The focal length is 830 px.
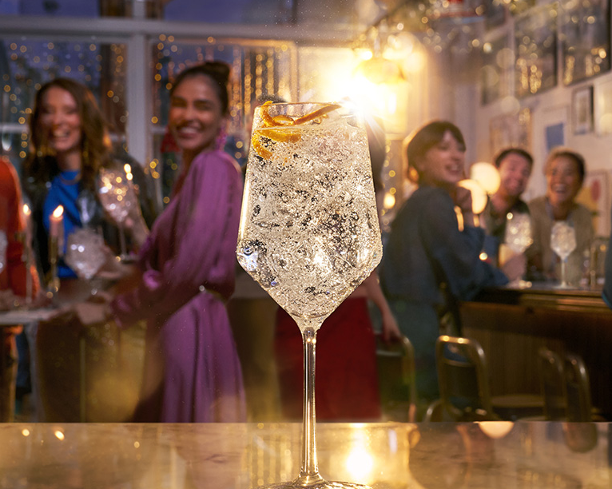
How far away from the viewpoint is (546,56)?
203 inches

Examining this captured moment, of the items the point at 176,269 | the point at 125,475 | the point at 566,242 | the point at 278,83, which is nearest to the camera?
the point at 125,475

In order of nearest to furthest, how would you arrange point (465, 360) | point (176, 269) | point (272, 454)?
point (272, 454), point (176, 269), point (465, 360)

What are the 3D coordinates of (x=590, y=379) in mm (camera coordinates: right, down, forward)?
(1039, 492, 2998)

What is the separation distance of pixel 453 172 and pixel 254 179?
2652 mm

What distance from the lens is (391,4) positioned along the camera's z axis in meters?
6.30

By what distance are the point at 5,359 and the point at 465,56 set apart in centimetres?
468

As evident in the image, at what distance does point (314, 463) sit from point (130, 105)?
5.53 metres

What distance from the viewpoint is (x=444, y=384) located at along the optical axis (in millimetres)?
2531

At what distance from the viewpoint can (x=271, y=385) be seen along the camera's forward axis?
86.8 inches

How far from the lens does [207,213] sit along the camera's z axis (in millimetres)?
1704

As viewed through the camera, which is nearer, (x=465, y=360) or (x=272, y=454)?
(x=272, y=454)

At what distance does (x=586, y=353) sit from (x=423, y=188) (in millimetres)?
869

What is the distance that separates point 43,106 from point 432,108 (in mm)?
4186

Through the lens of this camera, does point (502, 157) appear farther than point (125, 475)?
Yes

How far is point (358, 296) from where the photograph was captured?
200 centimetres

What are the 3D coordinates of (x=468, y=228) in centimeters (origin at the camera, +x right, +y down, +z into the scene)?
(60, -6, 302)

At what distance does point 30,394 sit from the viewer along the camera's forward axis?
7.78ft

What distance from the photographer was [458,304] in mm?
3073

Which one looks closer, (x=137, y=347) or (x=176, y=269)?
(x=176, y=269)

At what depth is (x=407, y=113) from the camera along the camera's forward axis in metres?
6.44

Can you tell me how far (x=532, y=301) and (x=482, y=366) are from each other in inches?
31.1

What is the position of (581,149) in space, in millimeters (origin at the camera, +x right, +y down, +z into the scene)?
(1600, -555, 4803)
